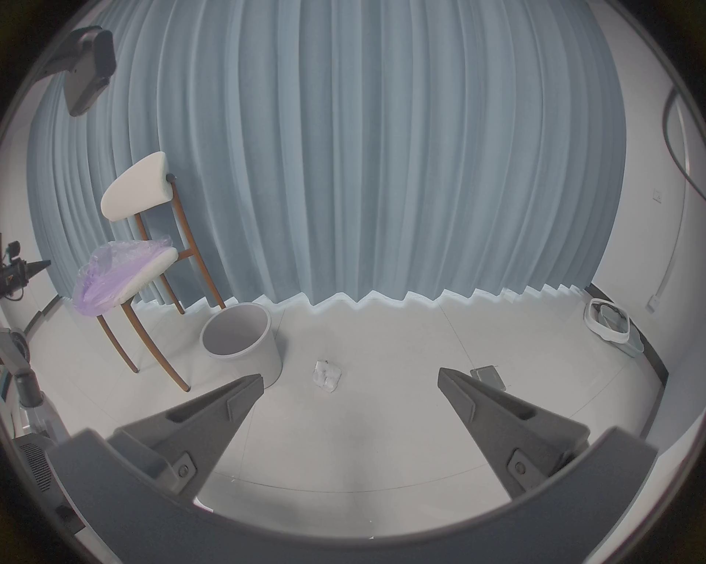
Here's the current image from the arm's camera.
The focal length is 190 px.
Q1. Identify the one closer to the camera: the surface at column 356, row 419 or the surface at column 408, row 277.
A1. The surface at column 356, row 419.

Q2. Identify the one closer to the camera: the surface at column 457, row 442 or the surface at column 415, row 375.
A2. The surface at column 457, row 442.

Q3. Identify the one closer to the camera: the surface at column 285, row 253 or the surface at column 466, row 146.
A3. The surface at column 466, row 146.

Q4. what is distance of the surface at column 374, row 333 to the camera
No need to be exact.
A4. About 31in.

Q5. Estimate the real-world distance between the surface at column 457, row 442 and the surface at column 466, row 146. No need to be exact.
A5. About 38in.

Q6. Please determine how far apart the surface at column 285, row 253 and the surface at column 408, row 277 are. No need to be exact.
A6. About 23in.

